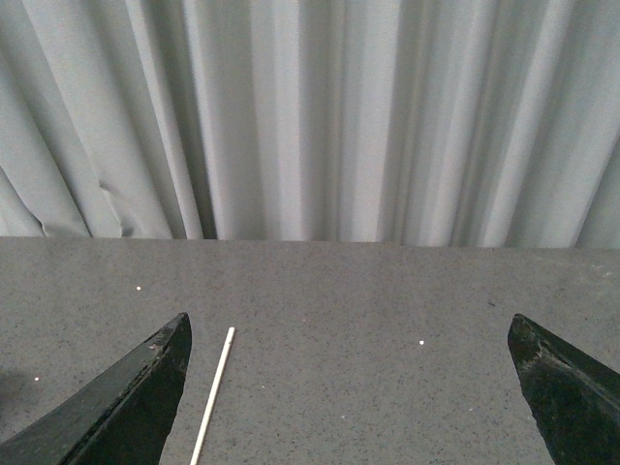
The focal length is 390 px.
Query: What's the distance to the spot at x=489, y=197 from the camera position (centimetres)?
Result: Somewhere near 65.8 centimetres.
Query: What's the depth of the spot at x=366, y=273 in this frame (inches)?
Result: It's roughly 24.0 inches from the lens.
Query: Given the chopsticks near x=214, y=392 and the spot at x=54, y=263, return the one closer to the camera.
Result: I'd say the chopsticks near x=214, y=392.
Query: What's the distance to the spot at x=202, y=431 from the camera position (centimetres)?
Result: About 37.6 centimetres from the camera.
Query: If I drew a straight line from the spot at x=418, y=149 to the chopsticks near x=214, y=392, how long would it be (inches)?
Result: That's roughly 19.1 inches.
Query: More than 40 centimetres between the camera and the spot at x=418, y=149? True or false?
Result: true
